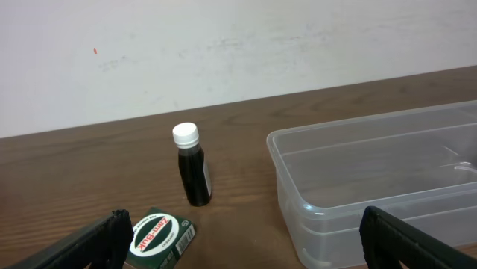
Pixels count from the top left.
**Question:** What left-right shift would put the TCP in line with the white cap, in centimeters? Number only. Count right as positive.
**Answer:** -6.8

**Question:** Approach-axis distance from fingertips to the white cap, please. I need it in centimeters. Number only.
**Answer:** 19.9

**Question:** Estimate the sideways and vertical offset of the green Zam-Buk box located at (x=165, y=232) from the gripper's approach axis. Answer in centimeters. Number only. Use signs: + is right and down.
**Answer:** [-8.6, 15.2]

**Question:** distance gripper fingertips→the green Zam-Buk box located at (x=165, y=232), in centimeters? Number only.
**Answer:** 21.7

